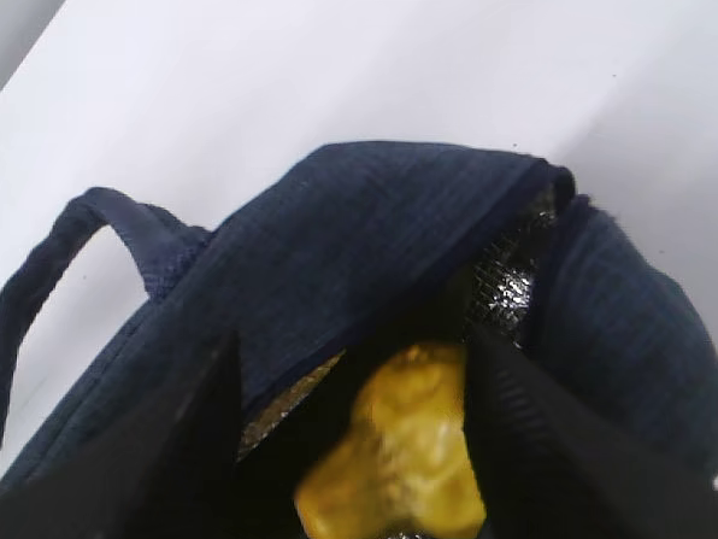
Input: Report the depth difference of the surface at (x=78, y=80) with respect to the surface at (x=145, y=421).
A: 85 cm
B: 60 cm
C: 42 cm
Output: C
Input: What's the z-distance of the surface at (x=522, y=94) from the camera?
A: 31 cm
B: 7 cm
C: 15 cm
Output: A
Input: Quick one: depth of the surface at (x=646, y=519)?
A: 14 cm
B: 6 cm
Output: B
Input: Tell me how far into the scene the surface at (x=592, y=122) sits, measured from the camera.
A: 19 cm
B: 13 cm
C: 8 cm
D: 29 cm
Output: D
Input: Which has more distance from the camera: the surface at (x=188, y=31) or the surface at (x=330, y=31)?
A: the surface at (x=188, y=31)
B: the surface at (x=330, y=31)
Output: A
